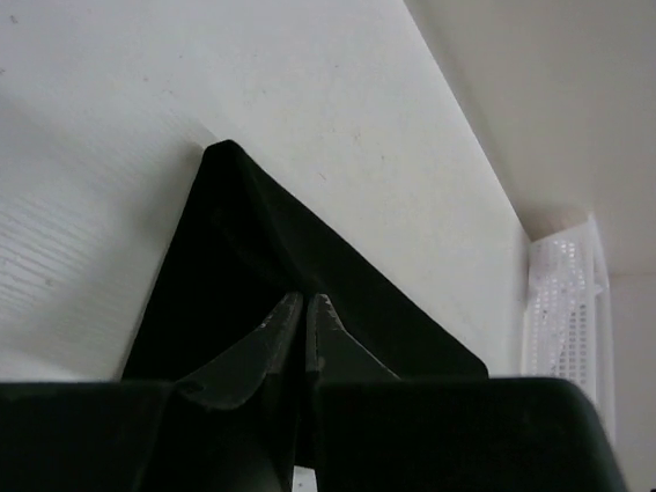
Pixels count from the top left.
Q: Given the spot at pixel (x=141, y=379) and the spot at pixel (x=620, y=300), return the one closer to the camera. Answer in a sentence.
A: The nearer to the camera, of the spot at pixel (x=141, y=379) and the spot at pixel (x=620, y=300), is the spot at pixel (x=141, y=379).
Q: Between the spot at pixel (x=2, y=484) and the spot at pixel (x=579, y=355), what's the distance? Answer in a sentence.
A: The spot at pixel (x=2, y=484) and the spot at pixel (x=579, y=355) are 0.799 meters apart.
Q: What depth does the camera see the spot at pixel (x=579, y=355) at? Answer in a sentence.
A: The distance from the camera to the spot at pixel (x=579, y=355) is 0.697 meters.
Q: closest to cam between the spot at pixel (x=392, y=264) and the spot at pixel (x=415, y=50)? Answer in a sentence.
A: Of the spot at pixel (x=392, y=264) and the spot at pixel (x=415, y=50), the shallower in depth is the spot at pixel (x=392, y=264).
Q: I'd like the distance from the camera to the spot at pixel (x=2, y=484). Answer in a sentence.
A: The estimated depth of the spot at pixel (x=2, y=484) from the camera is 0.029 meters.
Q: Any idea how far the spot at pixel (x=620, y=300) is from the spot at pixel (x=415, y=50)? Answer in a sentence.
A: Between the spot at pixel (x=620, y=300) and the spot at pixel (x=415, y=50), the distance is 0.691 meters.
